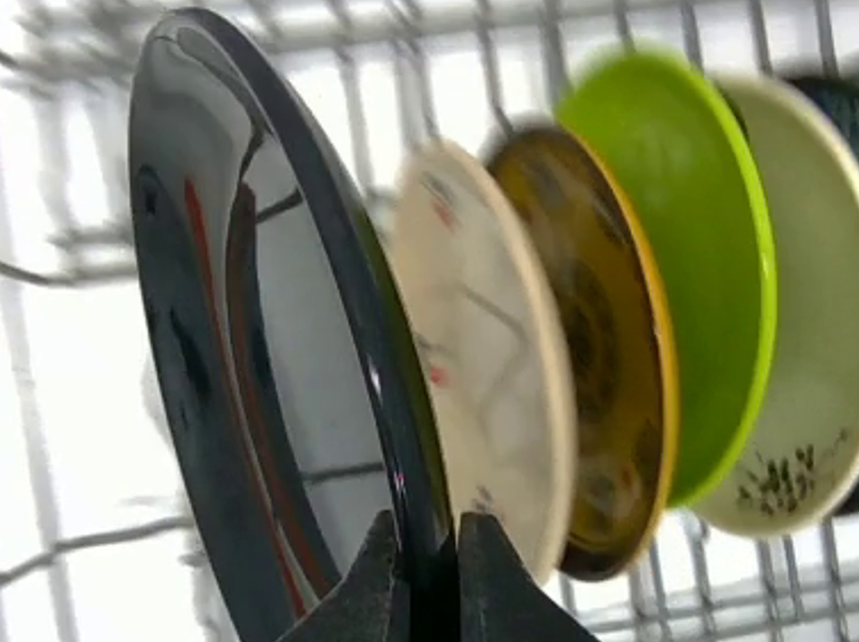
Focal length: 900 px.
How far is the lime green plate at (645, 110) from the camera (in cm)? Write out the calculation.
Physical span ~ 12.3 cm
Edges: (630, 52), (744, 441)
Span in pixels = sqrt((744 - 630)**2 + (441 - 52)**2) = 405 px
Distance from the camera = focal length * physical span / span in pixels = 900 * 12.3 / 405 = 27.3 cm
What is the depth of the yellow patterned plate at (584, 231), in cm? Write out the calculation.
Physical span ~ 12.5 cm
Edges: (558, 128), (636, 555)
Span in pixels = sqrt((636 - 558)**2 + (555 - 128)**2) = 434 px
Distance from the camera = focal length * physical span / span in pixels = 900 * 12.5 / 434 = 25.9 cm
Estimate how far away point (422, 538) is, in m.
0.121
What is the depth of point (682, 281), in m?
0.257
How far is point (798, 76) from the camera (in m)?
0.273
